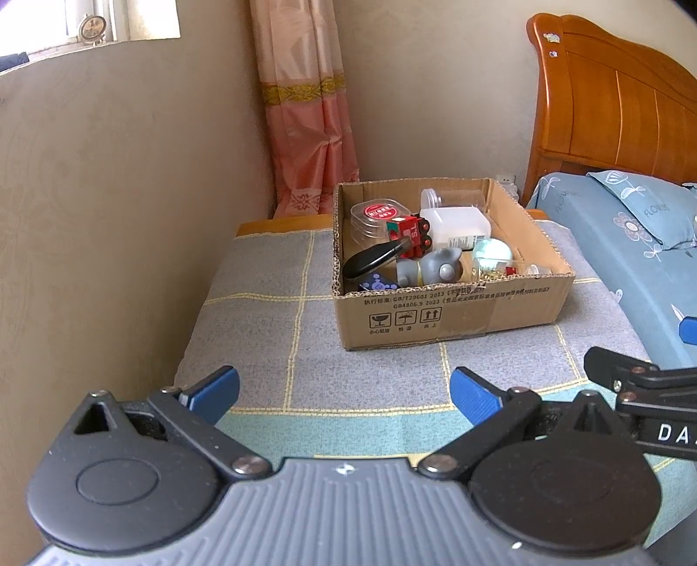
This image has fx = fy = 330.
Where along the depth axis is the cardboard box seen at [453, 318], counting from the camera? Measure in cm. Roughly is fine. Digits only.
30
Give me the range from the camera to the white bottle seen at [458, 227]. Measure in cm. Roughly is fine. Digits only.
39
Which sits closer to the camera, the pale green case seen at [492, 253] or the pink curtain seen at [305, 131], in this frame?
pale green case
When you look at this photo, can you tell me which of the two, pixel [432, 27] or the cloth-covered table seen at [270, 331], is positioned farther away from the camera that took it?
pixel [432, 27]
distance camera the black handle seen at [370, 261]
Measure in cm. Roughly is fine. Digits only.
36
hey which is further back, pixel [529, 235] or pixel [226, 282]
pixel [226, 282]
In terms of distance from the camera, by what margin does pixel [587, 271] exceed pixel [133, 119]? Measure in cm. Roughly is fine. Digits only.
9
